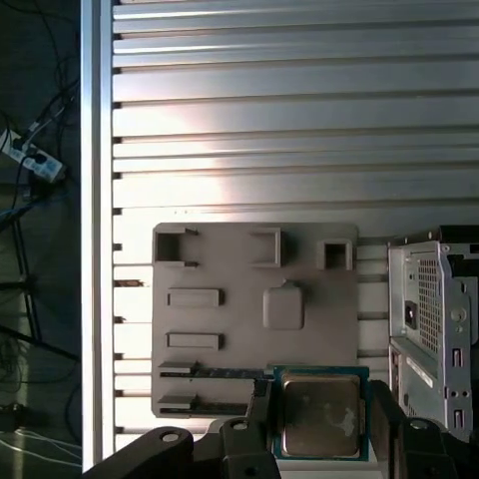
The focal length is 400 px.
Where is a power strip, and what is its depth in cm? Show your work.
Pixel: (36, 160)
Endpoints: (0, 136), (62, 177)
Span in the image = sqrt((62 - 0)**2 + (177 - 136)**2) = 74 px
Actual span ~ 24.4 cm
Depth = focal length * actual span / span in the image = 400 * 24.4 / 74 = 131.9 cm
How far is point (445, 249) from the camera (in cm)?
25.4
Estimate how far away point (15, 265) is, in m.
1.29
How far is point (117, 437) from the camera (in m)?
0.43
